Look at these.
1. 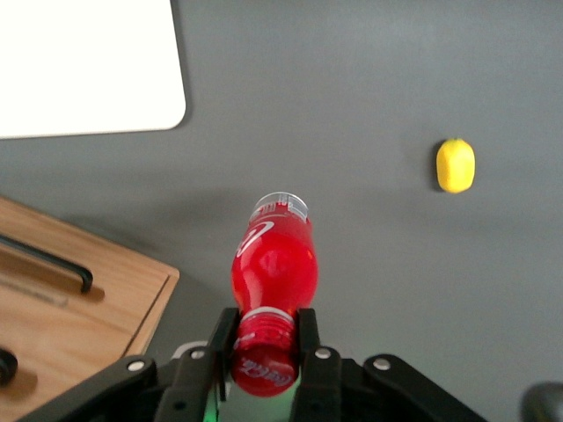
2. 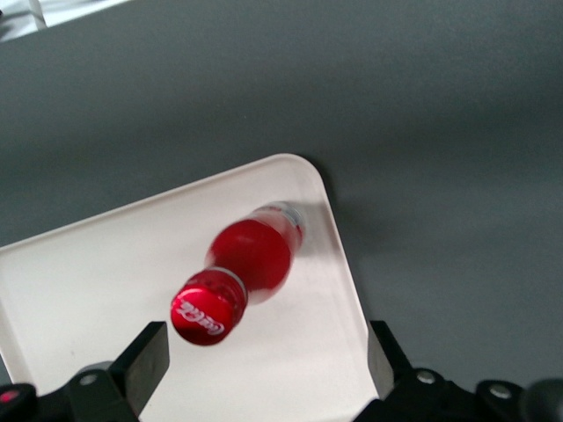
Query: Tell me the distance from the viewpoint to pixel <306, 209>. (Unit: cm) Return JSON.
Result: {"value_cm": 30.4}
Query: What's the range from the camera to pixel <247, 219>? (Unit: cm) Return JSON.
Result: {"value_cm": 21.9}
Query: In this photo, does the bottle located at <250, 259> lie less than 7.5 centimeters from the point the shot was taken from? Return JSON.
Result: {"value": false}
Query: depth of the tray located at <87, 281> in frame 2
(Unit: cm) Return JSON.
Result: {"value_cm": 33.8}
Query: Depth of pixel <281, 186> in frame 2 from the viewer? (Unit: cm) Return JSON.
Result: {"value_cm": 30.4}
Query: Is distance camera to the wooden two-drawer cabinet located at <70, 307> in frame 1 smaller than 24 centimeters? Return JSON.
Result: {"value": false}
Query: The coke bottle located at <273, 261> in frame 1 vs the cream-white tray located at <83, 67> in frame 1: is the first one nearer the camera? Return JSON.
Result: {"value": true}
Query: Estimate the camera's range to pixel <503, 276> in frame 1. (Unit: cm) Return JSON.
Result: {"value_cm": 60.8}
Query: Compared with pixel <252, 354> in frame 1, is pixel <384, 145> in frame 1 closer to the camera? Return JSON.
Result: {"value": false}
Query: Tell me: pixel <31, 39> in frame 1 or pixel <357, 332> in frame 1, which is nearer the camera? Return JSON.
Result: {"value": "pixel <31, 39> in frame 1"}
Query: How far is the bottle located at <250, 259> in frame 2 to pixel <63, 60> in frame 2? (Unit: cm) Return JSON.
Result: {"value_cm": 28.0}
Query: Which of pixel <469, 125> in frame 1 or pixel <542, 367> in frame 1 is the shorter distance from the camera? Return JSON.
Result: {"value": "pixel <469, 125> in frame 1"}
